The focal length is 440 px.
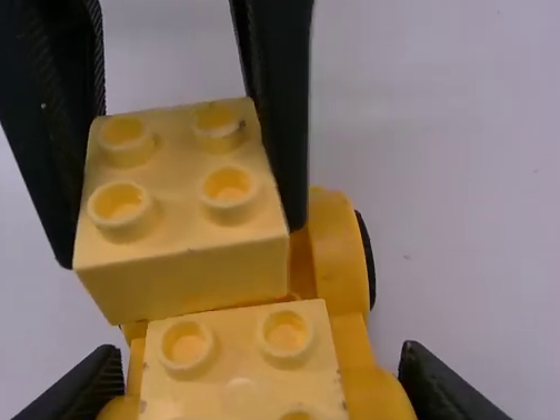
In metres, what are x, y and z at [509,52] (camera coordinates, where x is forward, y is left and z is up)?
(0.196, -0.101, 0.069)

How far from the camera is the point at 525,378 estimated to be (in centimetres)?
10.5

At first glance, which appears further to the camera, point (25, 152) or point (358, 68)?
point (358, 68)

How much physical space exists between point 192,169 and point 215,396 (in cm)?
3.7

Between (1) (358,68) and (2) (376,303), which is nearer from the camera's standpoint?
(2) (376,303)

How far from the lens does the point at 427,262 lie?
12.7 centimetres

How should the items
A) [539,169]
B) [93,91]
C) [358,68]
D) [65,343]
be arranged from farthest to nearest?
[358,68]
[539,169]
[65,343]
[93,91]

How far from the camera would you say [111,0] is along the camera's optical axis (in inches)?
10.61

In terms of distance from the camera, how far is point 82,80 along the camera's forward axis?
94 mm

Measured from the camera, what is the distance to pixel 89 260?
0.064 meters

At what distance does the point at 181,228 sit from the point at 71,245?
0.069ft

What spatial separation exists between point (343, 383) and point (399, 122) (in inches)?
4.68

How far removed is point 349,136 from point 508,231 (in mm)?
64

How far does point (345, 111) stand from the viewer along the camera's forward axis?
177 millimetres

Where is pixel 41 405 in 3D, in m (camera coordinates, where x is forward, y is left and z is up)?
(0.064, 0.036, -0.030)

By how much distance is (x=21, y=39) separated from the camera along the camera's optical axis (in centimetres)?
6.1

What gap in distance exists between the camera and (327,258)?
0.295ft

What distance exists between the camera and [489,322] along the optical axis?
0.375 feet

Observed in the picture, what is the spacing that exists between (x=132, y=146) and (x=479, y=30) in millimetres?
196

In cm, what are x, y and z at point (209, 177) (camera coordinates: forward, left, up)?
(7.1, 1.2, 0.5)

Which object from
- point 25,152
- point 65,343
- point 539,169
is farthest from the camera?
point 539,169

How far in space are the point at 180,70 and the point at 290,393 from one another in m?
0.176
